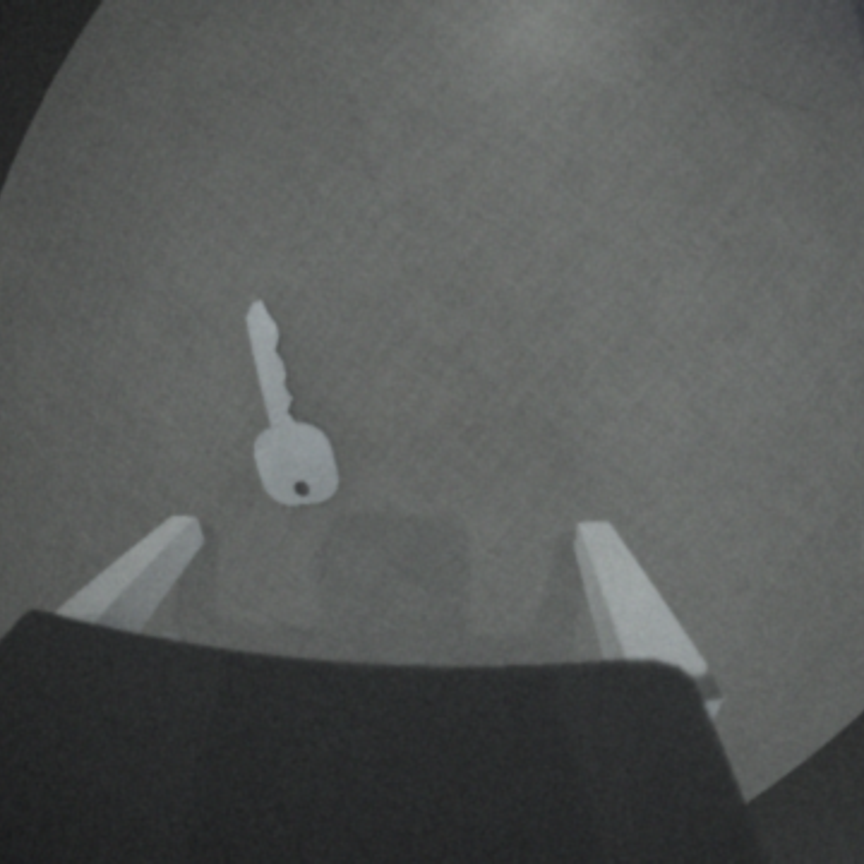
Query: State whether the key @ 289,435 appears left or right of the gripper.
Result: Left.
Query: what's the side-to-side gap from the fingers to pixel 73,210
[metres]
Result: 0.080 m left.
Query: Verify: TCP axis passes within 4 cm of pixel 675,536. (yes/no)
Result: No.
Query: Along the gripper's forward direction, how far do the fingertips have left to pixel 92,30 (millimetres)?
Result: 14 mm.
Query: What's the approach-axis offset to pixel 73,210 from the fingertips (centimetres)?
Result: 1.2 cm.
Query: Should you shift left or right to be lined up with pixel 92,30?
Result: Left.
